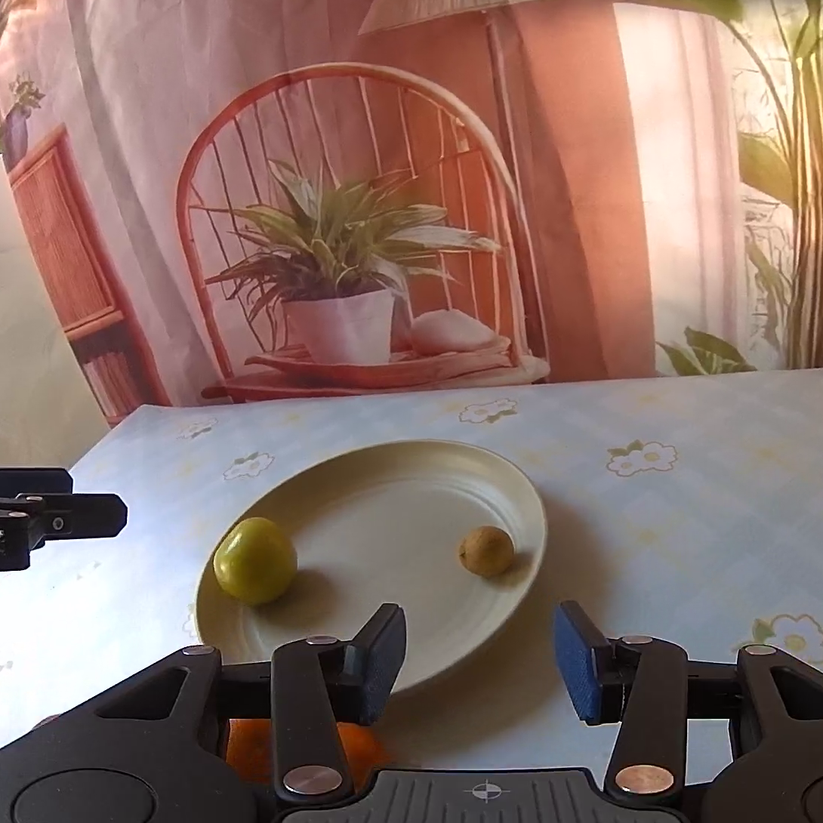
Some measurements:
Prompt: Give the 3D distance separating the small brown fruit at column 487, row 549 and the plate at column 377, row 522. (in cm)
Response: Just about 9.1 centimetres.

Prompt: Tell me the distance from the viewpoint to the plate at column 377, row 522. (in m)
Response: 0.336 metres.

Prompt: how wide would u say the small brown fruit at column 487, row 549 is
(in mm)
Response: Looks like 27 millimetres.

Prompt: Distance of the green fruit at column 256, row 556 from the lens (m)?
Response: Somewhere near 0.274 metres.

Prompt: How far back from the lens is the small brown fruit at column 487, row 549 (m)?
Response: Looks like 0.273 metres.

